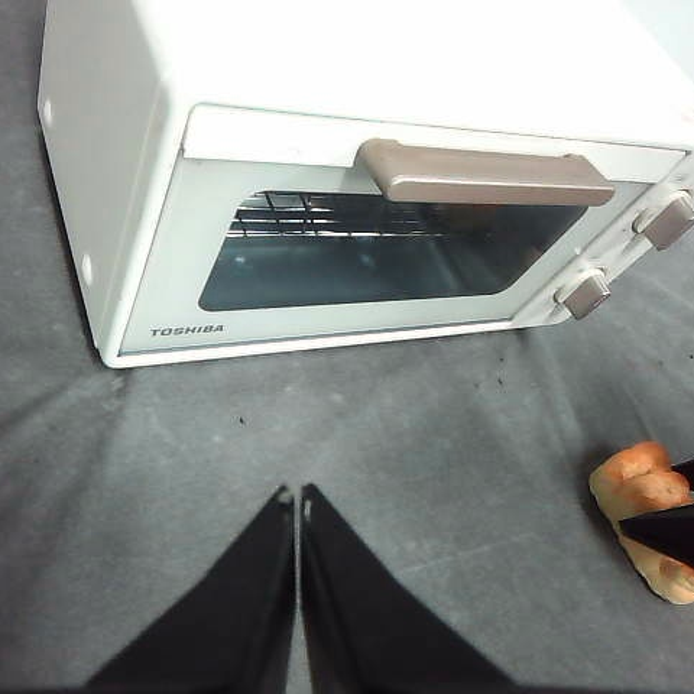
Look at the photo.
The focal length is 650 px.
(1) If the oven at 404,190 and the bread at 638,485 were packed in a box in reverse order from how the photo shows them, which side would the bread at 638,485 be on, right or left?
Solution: left
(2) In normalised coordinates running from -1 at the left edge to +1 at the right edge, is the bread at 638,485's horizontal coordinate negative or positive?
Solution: positive
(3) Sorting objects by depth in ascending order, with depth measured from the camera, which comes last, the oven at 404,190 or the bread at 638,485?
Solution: the bread
